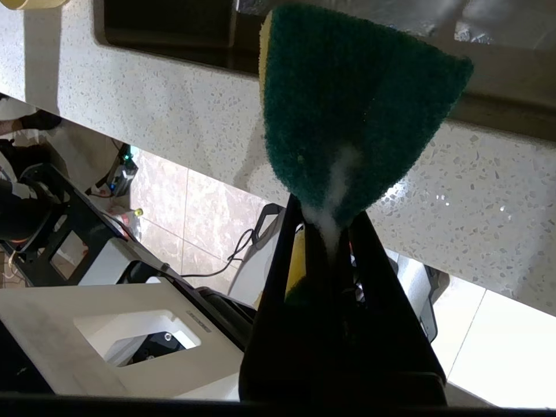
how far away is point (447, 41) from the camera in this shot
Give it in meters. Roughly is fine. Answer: About 0.41 meters.
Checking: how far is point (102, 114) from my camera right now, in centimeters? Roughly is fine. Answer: 45 centimeters.
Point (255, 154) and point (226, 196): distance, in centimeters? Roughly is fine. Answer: 126 centimeters or so.
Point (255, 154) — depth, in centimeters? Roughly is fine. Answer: Estimated at 33 centimeters.
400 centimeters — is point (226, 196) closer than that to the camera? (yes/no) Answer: yes
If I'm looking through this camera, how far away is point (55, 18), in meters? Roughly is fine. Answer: It's roughly 0.46 meters from the lens.
